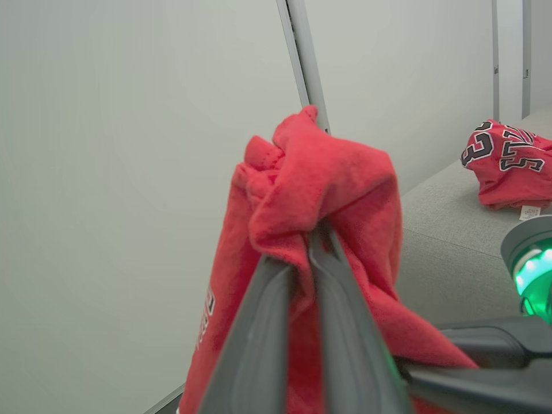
<question>Compared with the spot at pixel (48,71), is the spot at pixel (121,376) farther from the camera? Return JSON.</question>
<answer>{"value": true}</answer>
<question>Compared with the spot at pixel (31,78), is the spot at pixel (27,352) farther from the camera? Return JSON.</question>
<answer>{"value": true}</answer>
<question>Compared with the spot at pixel (125,150), is the spot at pixel (303,71) farther from the camera? Return JSON.</question>
<answer>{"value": true}</answer>
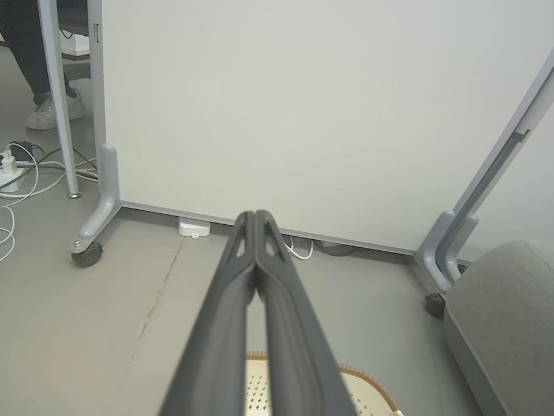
<question>Compared with the spot at pixel (88,132), is the spot at pixel (480,80) farther from the camera? Return JSON.</question>
<answer>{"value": false}</answer>
